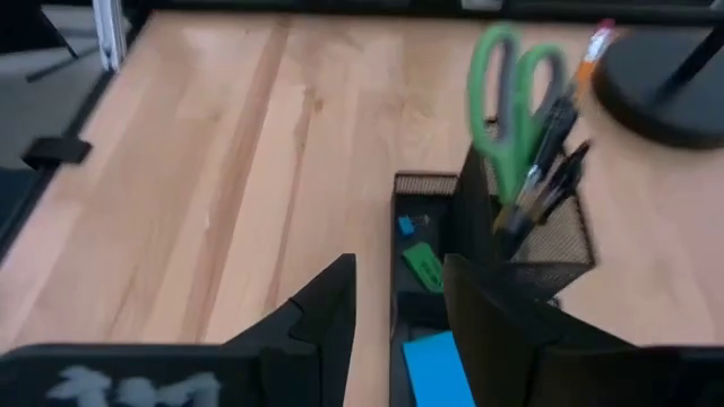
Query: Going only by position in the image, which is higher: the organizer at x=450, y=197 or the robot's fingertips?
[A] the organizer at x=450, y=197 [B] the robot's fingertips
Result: A
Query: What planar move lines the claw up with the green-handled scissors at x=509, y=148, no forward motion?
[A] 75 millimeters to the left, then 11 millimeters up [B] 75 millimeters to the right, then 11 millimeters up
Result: B
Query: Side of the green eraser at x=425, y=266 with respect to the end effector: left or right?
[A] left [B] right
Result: B
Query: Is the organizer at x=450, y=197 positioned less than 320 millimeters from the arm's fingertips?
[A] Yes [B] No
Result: A
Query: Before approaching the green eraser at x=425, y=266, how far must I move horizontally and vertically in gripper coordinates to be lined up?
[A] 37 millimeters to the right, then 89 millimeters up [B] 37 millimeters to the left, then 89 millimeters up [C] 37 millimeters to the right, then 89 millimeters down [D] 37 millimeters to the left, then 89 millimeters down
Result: C
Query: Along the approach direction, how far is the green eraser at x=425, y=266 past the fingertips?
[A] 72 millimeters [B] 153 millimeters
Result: B
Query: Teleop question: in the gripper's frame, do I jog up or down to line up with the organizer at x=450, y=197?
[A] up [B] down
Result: B
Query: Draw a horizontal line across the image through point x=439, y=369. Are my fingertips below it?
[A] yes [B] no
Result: B
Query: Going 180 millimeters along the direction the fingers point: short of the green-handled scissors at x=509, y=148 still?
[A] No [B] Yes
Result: A
